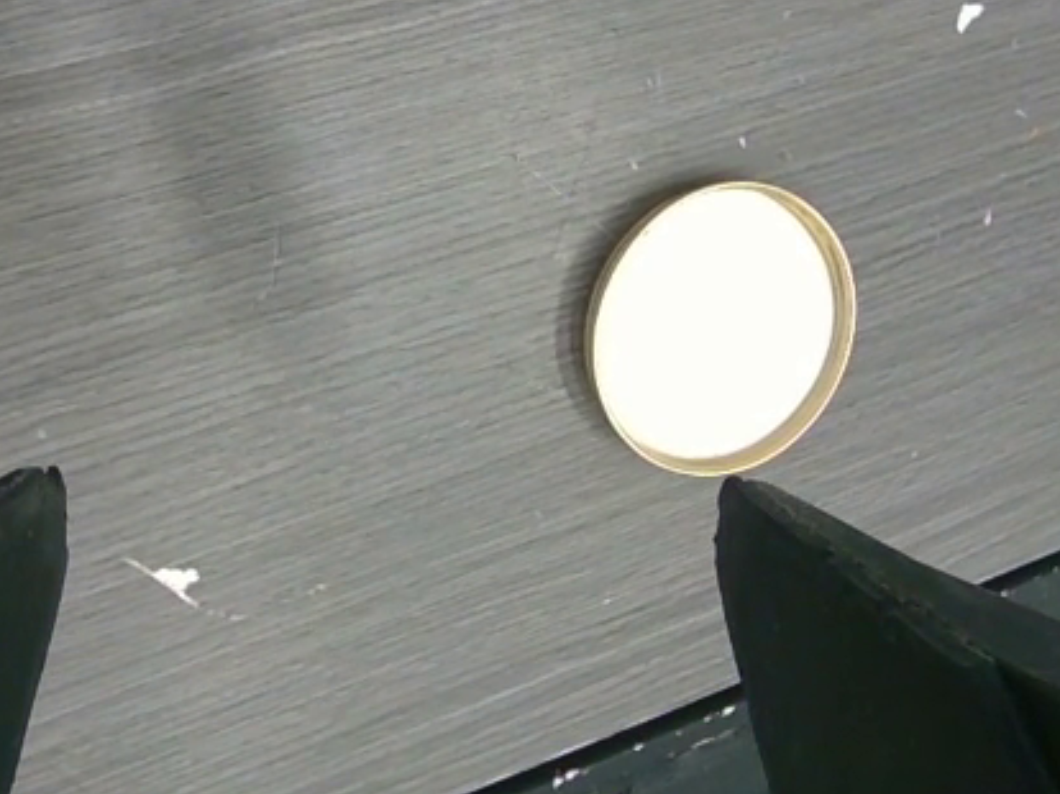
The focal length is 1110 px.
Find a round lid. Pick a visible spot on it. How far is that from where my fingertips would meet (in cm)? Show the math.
Where the fingertips would meet: pixel (387, 496), depth ≈ 14.9 cm
Round lid: pixel (720, 311), depth ≈ 32.1 cm
Ahead = object depth - fingertip depth = 32.1 - 14.9 = 17.2 cm
Right of the fingertips ≈ 9.4 cm
Down from the fingertips ≈ -3.3 cm
Total distance = sqrt(ahead^2 + right^2 + down^2) = sqrt(17.2^2 + 9.4^2 + (-3.3)^2) = 19.9 cm
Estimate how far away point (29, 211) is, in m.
0.260
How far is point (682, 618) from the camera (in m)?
0.347
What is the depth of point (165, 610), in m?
0.294
